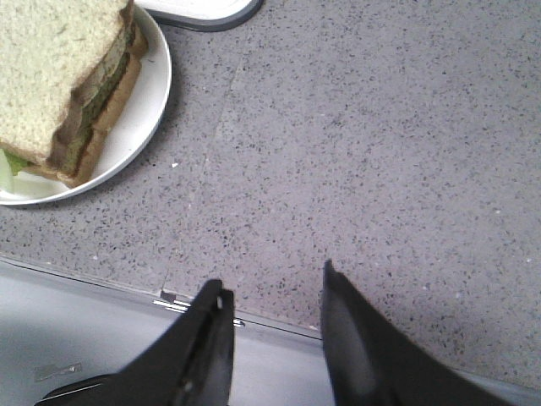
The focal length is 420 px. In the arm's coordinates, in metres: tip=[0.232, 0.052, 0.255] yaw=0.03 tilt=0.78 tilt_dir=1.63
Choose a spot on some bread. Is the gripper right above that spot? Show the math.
Bread: at (50, 59)
Going straight down, the gripper lands at: (285, 346)
Gap right in the picture: about -0.148 m
Gap up in the picture: about 0.176 m
Picture right, in the arm's axes = (cos(yaw), sin(yaw)) = (cos(0.03), sin(0.03)) = (1.000, 0.030)
Picture up, in the arm's axes = (-sin(yaw), cos(yaw)) = (-0.030, 1.000)
Move = gap right * picture right + gap up * picture up = -0.148 * (1.000, 0.030) + 0.176 * (-0.030, 1.000) = (-0.153, 0.172) m
Target = tip + move = (0.232, 0.052) + (-0.153, 0.172) = (0.079, 0.224) m
Length of the move = sqrt((-0.153)^2 + 0.172^2) = 0.230 m
Lined up (within 0.02 m)? 0.230 >= 0.02, so no
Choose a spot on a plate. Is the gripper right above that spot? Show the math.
Plate: at (144, 119)
Going straight down, the gripper lands at: (285, 346)
Gap right in the picture: about -0.094 m
Gap up in the picture: about 0.149 m
Picture right, in the arm's axes = (cos(yaw), sin(yaw)) = (cos(0.03), sin(0.03)) = (1.000, 0.030)
Picture up, in the arm's axes = (-sin(yaw), cos(yaw)) = (-0.030, 1.000)
Move = gap right * picture right + gap up * picture up = -0.094 * (1.000, 0.030) + 0.149 * (-0.030, 1.000) = (-0.098, 0.146) m
Target = tip + move = (0.232, 0.052) + (-0.098, 0.146) = (0.134, 0.198) m
Length of the move = sqrt((-0.098)^2 + 0.146^2) = 0.176 m
Lined up (within 0.02 m)? 0.176 >= 0.02, so no
